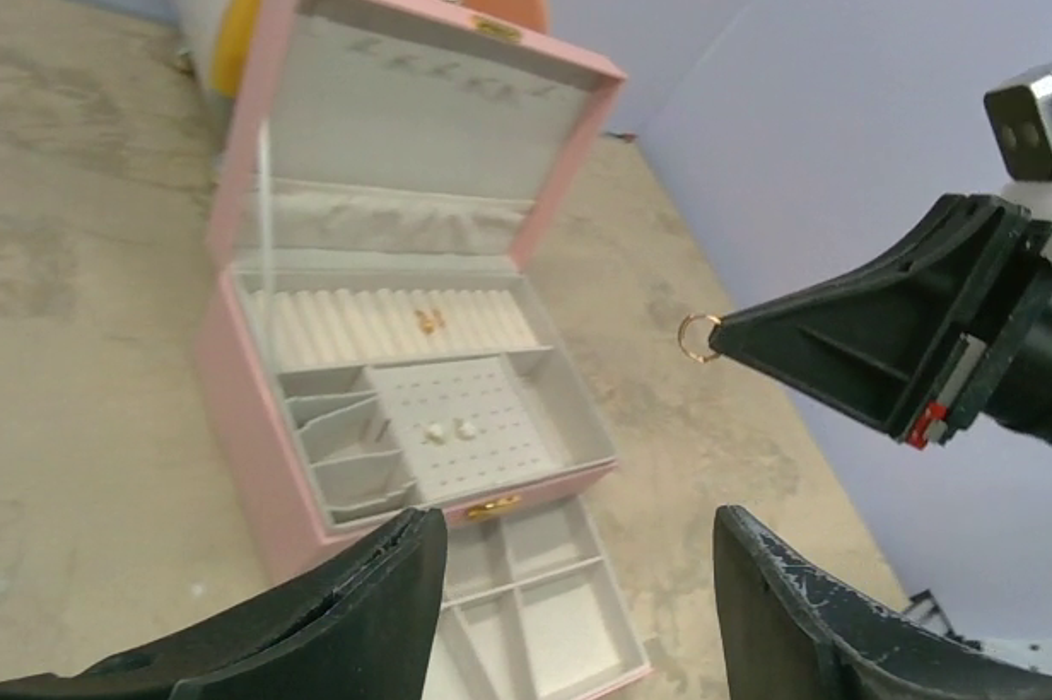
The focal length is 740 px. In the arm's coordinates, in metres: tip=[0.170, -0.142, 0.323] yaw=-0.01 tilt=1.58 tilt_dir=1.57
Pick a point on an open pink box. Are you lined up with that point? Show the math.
Open pink box: pixel (231, 379)
Going straight down, the gripper lands: below the picture
Offset right in the picture: about -0.069 m
Offset up in the picture: about 0.206 m
Picture right, in the arm's axes = (cos(yaw), sin(yaw)) = (cos(-0.01), sin(-0.01)) = (1.000, -0.010)
Picture up, in the arm's axes = (-sin(yaw), cos(yaw)) = (0.010, 1.000)
Move = offset right * picture right + offset up * picture up = -0.069 * (1.000, -0.010) + 0.206 * (0.010, 1.000) = (-0.067, 0.207) m
Target = tip + move = (0.170, -0.142) + (-0.067, 0.207) = (0.103, 0.065) m
Length of the move = sqrt((-0.067)^2 + 0.207^2) = 0.218 m
Lined up (within 0.02 m)? 0.218 >= 0.02, so no
